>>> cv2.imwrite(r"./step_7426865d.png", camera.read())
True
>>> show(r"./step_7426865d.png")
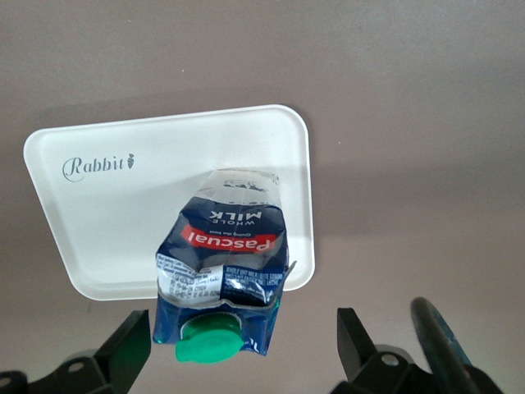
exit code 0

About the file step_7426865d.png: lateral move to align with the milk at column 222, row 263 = 0.4 inches to the left.
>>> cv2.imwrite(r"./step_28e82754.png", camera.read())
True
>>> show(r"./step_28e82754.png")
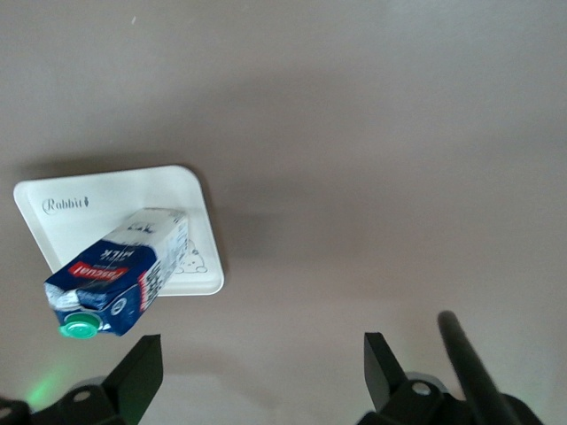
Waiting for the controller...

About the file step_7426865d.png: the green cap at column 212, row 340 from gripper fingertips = 0.8 inches.
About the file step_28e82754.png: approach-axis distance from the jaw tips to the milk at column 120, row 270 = 7.7 inches.
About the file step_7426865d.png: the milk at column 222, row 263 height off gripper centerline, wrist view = 1.0 inches up.
